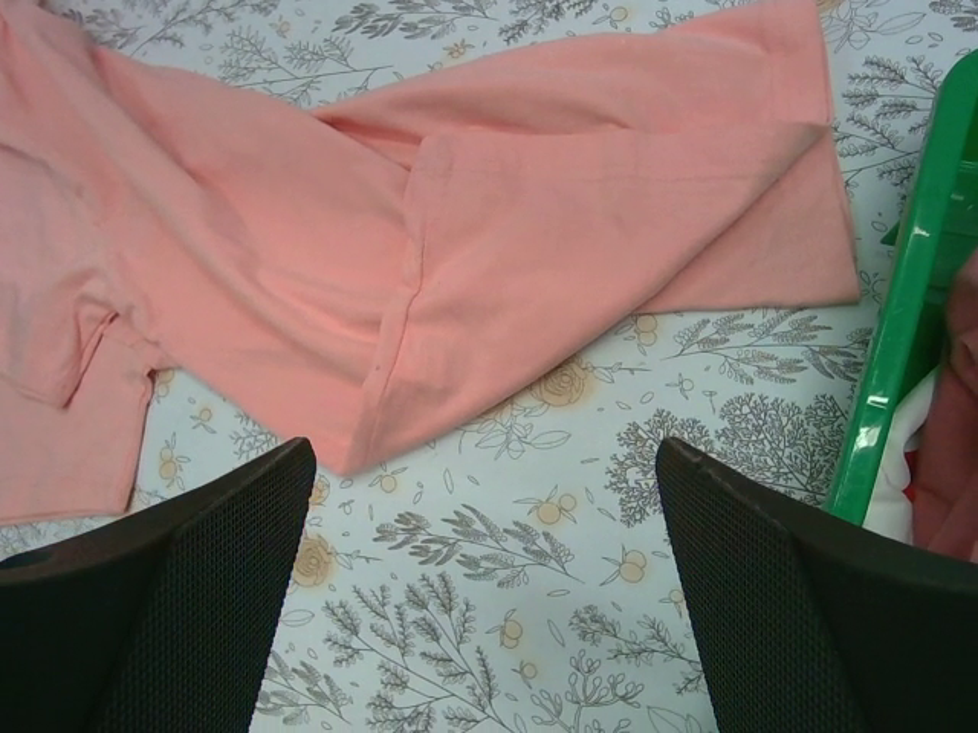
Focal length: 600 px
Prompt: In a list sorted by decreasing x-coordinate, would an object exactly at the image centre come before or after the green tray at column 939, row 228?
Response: After

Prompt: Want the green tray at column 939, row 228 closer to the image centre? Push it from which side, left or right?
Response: Right

